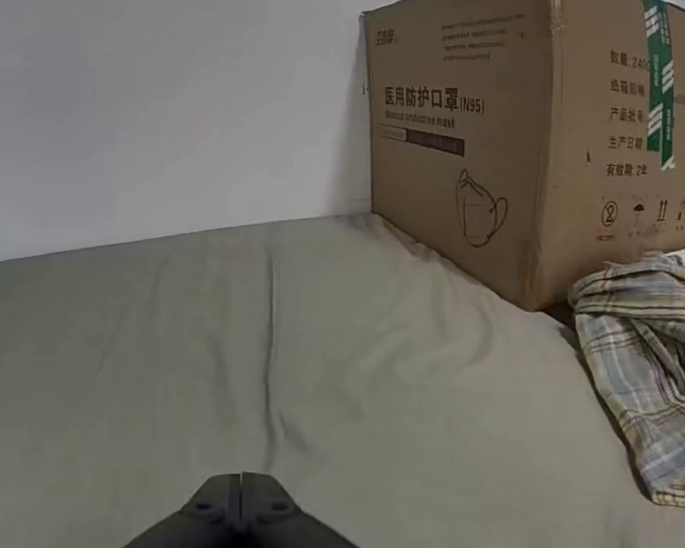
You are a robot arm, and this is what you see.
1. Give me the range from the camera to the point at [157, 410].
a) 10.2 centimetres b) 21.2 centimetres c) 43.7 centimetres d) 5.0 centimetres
c) 43.7 centimetres
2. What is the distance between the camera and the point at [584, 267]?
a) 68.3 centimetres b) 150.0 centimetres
a) 68.3 centimetres
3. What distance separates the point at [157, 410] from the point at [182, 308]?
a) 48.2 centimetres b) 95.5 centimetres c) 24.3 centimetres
c) 24.3 centimetres
